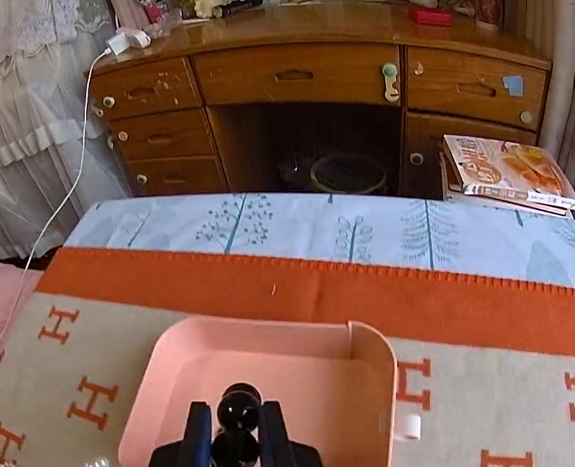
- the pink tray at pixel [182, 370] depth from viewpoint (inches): 11.7
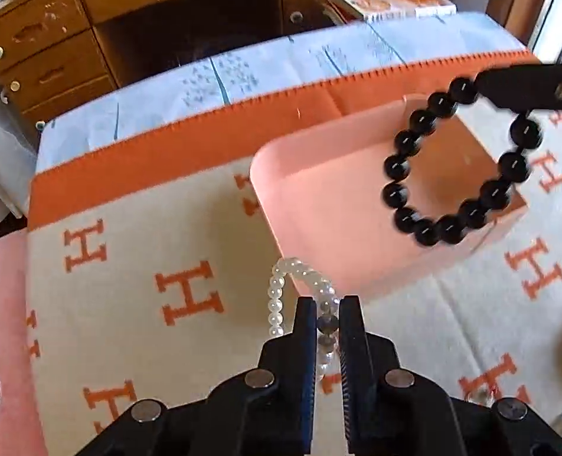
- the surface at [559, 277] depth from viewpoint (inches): 9.2
